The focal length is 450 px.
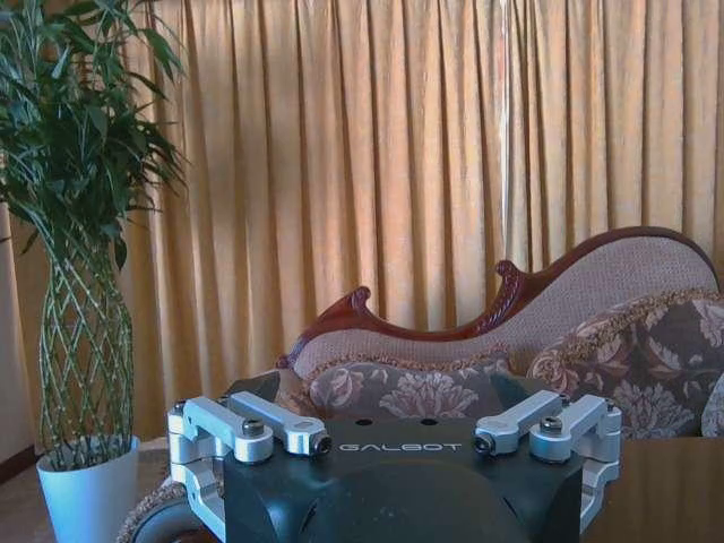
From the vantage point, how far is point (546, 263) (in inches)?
87.68

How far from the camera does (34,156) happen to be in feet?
4.680

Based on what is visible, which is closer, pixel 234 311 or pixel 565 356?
pixel 565 356

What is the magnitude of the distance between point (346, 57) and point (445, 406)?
1709mm

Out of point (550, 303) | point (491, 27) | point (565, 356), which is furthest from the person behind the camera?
point (491, 27)

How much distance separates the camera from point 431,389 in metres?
1.452

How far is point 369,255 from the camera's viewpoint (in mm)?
2238

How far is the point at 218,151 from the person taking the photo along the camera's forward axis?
222.1 centimetres

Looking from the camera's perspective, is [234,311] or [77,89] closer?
[77,89]

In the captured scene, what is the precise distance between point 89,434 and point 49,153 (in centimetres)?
100.4

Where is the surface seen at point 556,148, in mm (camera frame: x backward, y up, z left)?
(-2201, 639, -954)

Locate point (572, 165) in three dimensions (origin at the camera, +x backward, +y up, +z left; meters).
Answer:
(-2.216, 0.559, -1.046)

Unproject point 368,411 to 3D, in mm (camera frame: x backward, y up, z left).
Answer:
(-1410, -423, -14)

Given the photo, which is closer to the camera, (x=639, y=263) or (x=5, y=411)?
(x=639, y=263)

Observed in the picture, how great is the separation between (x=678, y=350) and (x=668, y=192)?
1.152 metres

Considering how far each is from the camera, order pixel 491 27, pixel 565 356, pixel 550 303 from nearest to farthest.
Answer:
pixel 565 356 < pixel 550 303 < pixel 491 27

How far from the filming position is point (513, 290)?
5.647 feet

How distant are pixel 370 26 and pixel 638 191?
155.8 centimetres

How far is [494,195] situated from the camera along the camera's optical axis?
2191 mm

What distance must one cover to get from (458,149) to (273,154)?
91.8cm

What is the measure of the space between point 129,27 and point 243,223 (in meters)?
0.931

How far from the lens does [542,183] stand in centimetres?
221.3

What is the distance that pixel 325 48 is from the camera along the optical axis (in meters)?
2.173
